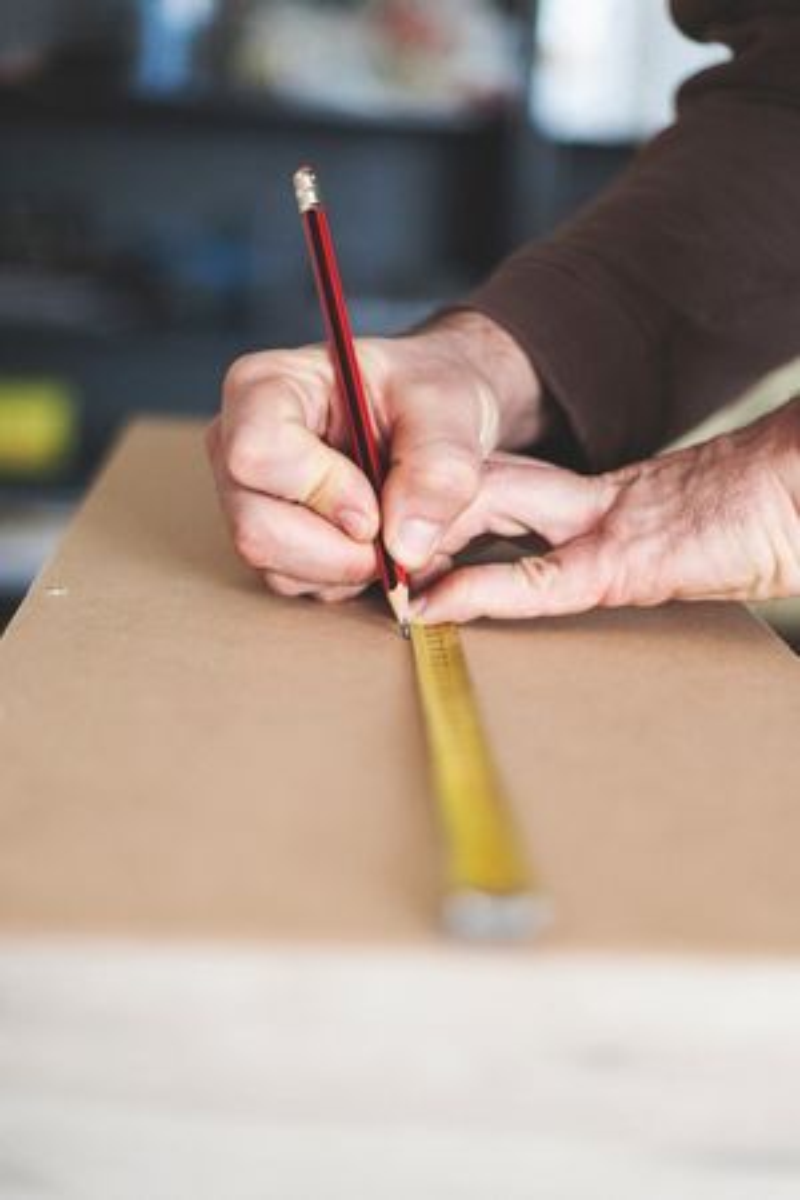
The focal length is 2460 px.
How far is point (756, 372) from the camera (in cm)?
108.2
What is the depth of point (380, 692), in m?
0.75
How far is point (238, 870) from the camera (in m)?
0.62
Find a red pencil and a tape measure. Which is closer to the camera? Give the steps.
Red pencil: at (348, 369), depth: about 85.7 cm
Tape measure: at (470, 801), depth: about 64.5 cm
Comparison: 64.5 < 85.7
Closer to the camera: tape measure
